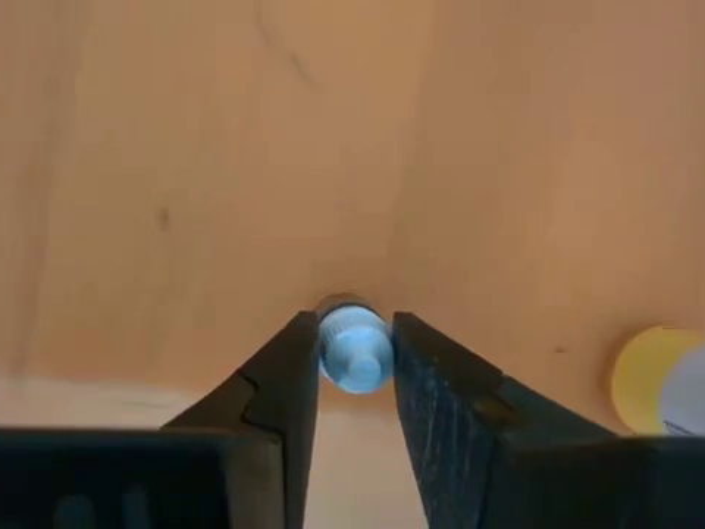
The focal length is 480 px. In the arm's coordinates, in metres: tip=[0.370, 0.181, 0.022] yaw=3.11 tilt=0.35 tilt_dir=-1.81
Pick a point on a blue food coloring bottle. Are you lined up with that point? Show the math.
Blue food coloring bottle: at (353, 354)
Going straight down, the gripper lands at: (356, 345)
Offset right in the picture ≈ -0.002 m
Offset up in the picture ≈ 0.000 m
Picture right, in the arm's axes = (cos(yaw), sin(yaw)) = (cos(3.11), sin(3.11)) = (-1.000, 0.032)
Picture up, in the arm's axes = (-sin(yaw), cos(yaw)) = (-0.032, -1.000)
Move = offset right · picture right + offset up · picture up = -0.002 · (-1.000, 0.032) + 0.000 · (-0.032, -1.000) = (0.002, 0.000) m
New position = tip + move = (0.370, 0.181) + (0.002, 0.000) = (0.372, 0.181) m
Distance to move = √(0.002² + 0.000²) = 0.002 m
Lined up (within 0.02 m)? 0.002 < 0.02, so yes
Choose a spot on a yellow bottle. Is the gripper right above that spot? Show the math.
Yellow bottle: at (652, 379)
Going straight down, the gripper lands at: (356, 345)
Offset right in the picture ≈ 0.083 m
Offset up in the picture ≈ -0.013 m
Picture right, in the arm's axes = (cos(yaw), sin(yaw)) = (cos(3.11), sin(3.11)) = (-1.000, 0.032)
Picture up, in the arm's axes = (-sin(yaw), cos(yaw)) = (-0.032, -1.000)
Move = offset right · picture right + offset up · picture up = 0.083 · (-1.000, 0.032) + (-0.013) · (-0.032, -1.000) = (-0.083, 0.016) m
New position = tip + move = (0.370, 0.181) + (-0.083, 0.016) = (0.287, 0.197) m
Distance to move = √((-0.083)² + 0.016²) = 0.085 m
Lined up (within 0.02 m)? 0.085 ≥ 0.02, so no
